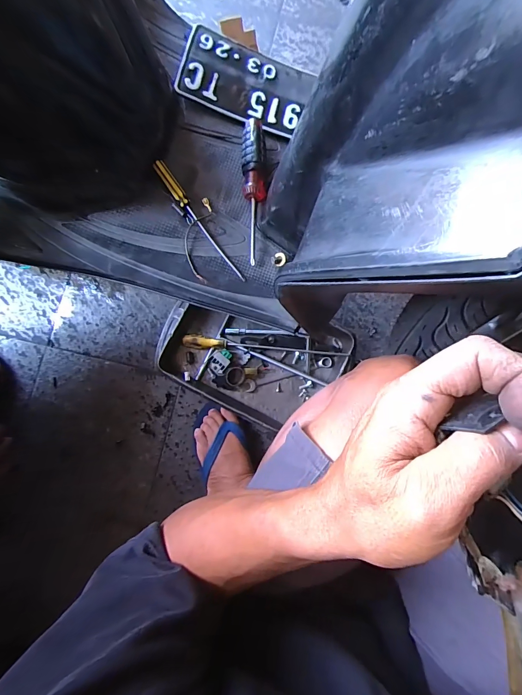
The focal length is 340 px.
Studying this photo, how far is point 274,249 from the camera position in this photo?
0.47 metres

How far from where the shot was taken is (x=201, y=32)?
0.46m

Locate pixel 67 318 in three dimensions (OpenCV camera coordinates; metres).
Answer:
(-0.415, -0.063, 0.725)

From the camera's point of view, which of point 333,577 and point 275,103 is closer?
point 333,577

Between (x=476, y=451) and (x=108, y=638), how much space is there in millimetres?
248

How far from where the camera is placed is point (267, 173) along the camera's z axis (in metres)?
0.46

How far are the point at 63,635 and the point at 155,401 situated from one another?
1.626ft

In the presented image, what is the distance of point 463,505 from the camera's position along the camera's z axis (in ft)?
0.45

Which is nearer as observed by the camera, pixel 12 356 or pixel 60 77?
pixel 60 77

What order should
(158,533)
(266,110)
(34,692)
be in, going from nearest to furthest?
(34,692), (158,533), (266,110)

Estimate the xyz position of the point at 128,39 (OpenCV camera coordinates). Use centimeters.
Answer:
(-13.8, -32.1, 35.2)

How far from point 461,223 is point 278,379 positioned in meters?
0.55

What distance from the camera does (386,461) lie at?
0.15 m

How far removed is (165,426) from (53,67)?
0.57m

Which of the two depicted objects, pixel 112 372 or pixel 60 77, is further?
pixel 112 372

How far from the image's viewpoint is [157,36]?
456 millimetres

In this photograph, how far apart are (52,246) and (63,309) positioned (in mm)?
358

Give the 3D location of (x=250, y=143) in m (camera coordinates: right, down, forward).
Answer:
(-0.014, -0.269, 0.444)

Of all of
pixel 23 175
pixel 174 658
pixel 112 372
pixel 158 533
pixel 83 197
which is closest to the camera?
pixel 174 658

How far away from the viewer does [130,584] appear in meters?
0.26

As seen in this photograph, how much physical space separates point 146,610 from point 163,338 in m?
0.49

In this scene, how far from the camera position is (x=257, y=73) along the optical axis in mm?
478

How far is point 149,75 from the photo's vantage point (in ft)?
1.27
